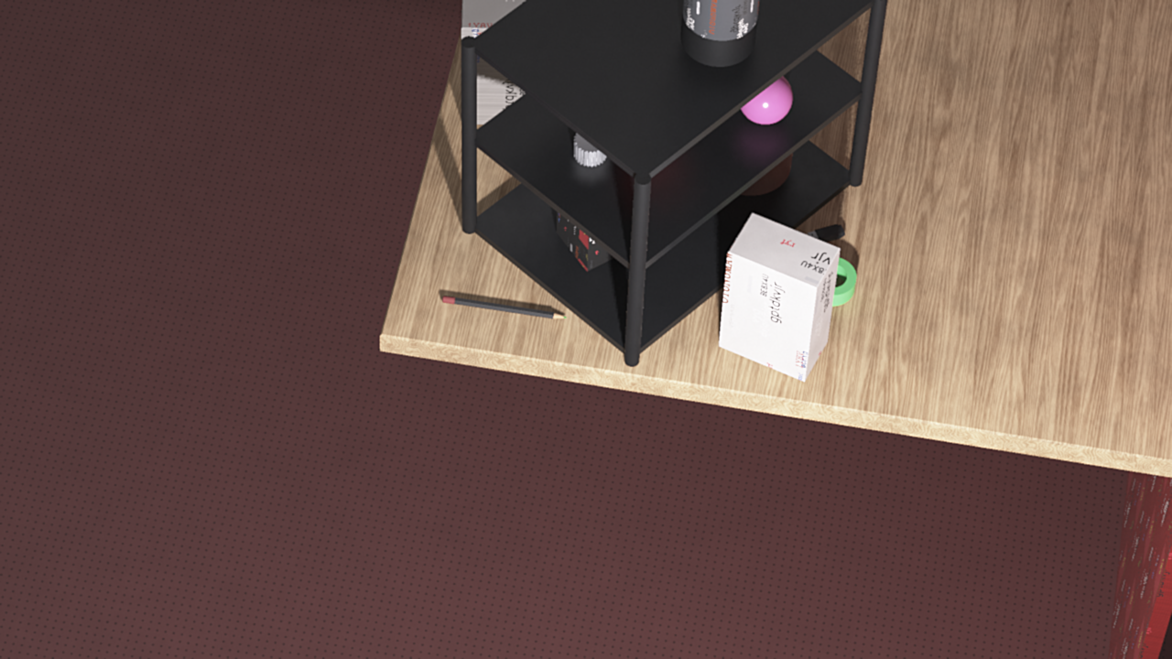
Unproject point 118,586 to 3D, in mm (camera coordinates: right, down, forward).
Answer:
(-585, 322, 4444)

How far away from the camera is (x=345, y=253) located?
187.59 inches

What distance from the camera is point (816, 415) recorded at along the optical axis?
372.0 cm

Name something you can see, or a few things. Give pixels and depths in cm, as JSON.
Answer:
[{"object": "box", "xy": [778, 297], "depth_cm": 363.2}, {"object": "pencil", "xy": [501, 307], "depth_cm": 376.2}]

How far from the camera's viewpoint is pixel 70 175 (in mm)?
4833

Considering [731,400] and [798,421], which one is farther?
[798,421]

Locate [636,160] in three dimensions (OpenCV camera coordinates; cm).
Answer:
(5.0, -16.7, 350.1)

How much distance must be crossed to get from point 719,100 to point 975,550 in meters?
1.145

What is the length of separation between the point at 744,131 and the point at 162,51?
4.836 feet

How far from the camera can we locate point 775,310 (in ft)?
11.982

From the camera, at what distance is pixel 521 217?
383.1 cm

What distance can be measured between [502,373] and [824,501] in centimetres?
45.8

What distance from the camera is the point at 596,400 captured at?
15.198ft

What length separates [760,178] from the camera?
369.4cm

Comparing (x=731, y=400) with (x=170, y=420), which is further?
(x=170, y=420)

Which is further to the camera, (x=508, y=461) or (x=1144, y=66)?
(x=508, y=461)

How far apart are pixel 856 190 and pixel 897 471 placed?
0.783 metres

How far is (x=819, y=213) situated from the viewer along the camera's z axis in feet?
12.654
